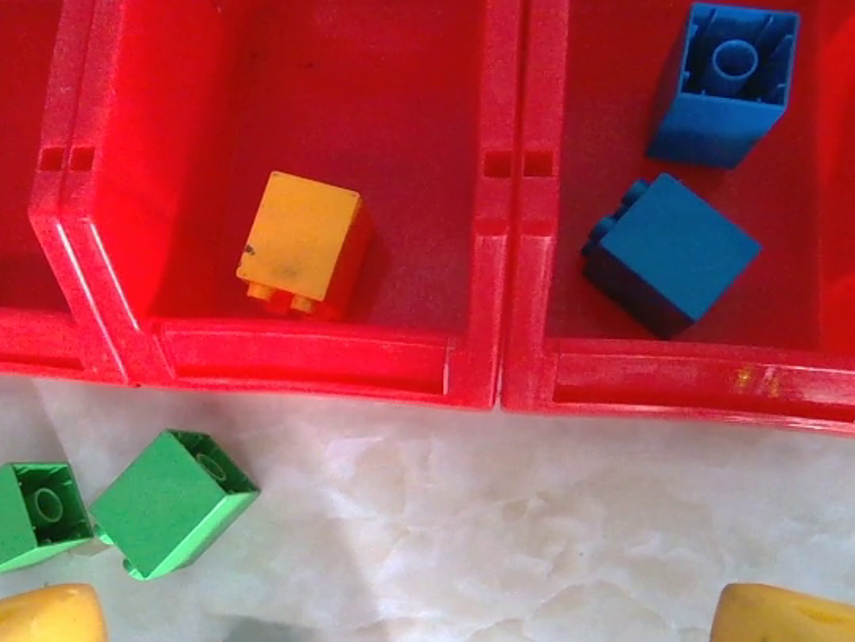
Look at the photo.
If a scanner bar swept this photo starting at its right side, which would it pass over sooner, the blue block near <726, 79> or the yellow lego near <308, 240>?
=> The blue block
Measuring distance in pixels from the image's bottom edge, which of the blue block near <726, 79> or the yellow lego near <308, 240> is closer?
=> The yellow lego
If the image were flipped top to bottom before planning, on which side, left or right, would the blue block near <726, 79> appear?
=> Right
